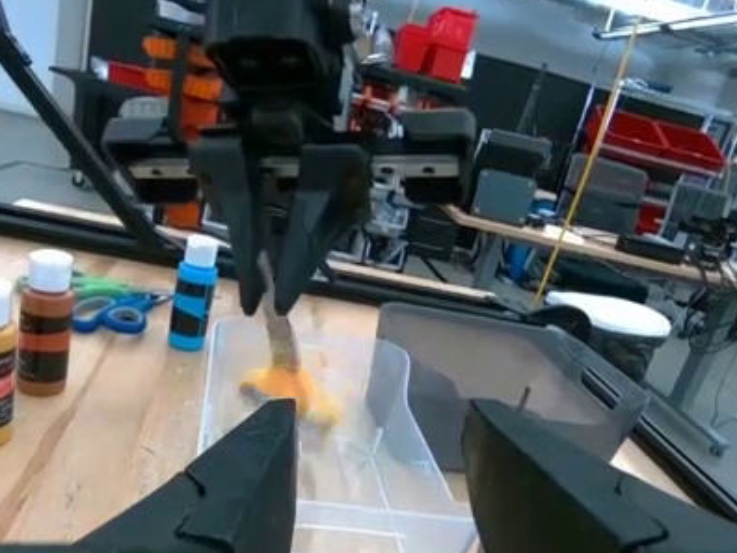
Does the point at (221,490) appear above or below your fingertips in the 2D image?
Below
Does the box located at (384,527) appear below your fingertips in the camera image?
Yes
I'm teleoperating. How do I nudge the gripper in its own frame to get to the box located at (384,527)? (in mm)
Right by 16 millimeters, down by 119 millimeters, forward by 113 millimeters
